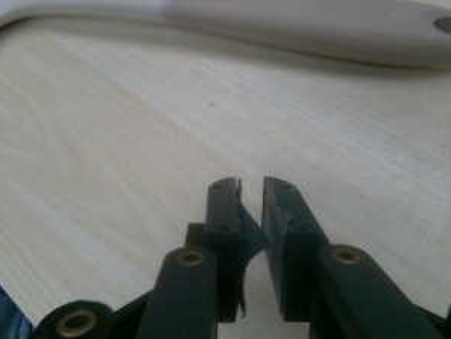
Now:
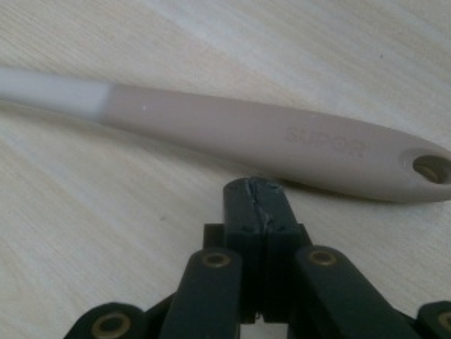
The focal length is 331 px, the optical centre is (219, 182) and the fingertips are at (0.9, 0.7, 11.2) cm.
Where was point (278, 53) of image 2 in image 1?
out of view
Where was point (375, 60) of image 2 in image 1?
out of view
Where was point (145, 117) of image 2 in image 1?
[201, 7]
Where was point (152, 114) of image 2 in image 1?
[207, 4]
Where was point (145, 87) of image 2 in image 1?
out of view
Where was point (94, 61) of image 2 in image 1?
out of view
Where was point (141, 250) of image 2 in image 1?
[191, 131]
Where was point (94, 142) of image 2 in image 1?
[155, 50]
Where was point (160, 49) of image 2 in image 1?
out of view
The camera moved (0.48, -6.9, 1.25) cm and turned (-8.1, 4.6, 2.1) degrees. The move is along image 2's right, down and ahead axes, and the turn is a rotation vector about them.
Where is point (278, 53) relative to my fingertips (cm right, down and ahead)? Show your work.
Match in image 1: out of view, so can't triangulate
Estimated depth ≈ 12.4 cm
Right of the camera = (x − centre x) × depth / focal length = (278 − 219) × 12.4 / 331 = 2.2 cm
Down from the camera = (y − centre y) × depth / focal length = (53 − 182) × 12.4 / 331 = -4.8 cm
From the fingertips = (right, down, depth) − fingertips = (2.2, -4.8, 12.4) − (0.9, 0.7, 11.2) = (1.3, -5.5, 1.2) cm
Between the fingers? no
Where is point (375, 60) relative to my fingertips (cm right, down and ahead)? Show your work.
Match in image 1: out of view, so can't triangulate
Estimated depth ≈ 11.8 cm
Right of the camera = (x − centre x) × depth / focal length = (375 − 219) × 11.8 / 331 = 5.6 cm
Down from the camera = (y − centre y) × depth / focal length = (60 − 182) × 11.8 / 331 = -4.3 cm
From the fingertips = (right, down, depth) − fingertips = (5.6, -4.3, 11.8) − (0.9, 0.7, 11.2) = (4.7, -5.0, 0.6) cm
Between the fingers? no
